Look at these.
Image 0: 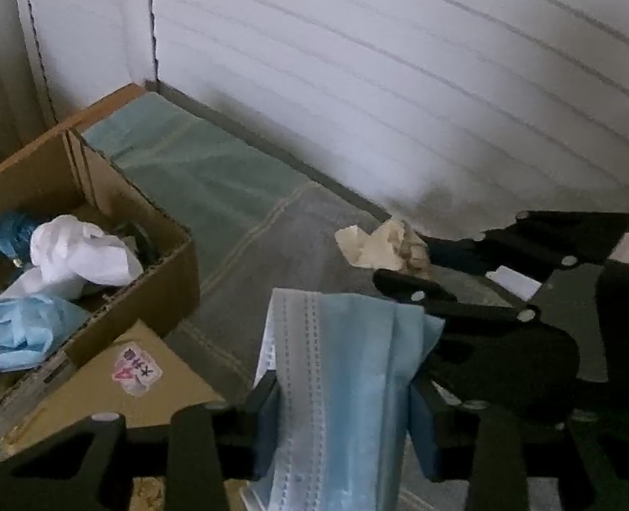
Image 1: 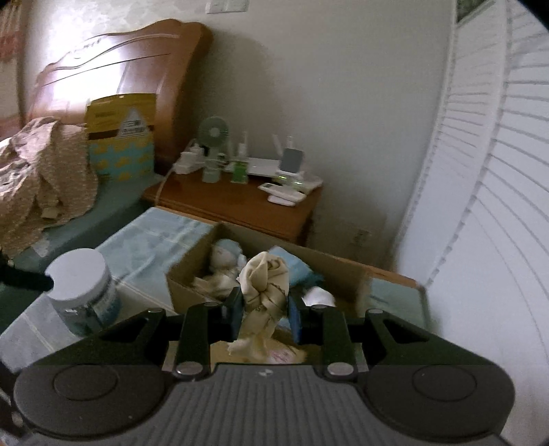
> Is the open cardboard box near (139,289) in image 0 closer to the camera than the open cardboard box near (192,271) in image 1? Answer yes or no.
yes
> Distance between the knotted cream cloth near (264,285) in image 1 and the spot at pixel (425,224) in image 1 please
0.648 meters
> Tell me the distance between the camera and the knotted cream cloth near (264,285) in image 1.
0.137 meters
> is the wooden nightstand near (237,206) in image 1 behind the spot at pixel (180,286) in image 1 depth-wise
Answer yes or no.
yes
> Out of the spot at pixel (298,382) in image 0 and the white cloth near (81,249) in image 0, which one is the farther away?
the white cloth near (81,249) in image 0
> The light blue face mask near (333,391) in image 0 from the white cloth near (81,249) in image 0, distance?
0.159 meters
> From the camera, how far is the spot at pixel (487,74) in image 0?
0.259 meters
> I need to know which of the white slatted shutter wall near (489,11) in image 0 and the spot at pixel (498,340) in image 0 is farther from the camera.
the white slatted shutter wall near (489,11) in image 0
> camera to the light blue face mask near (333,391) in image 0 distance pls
0.137 meters
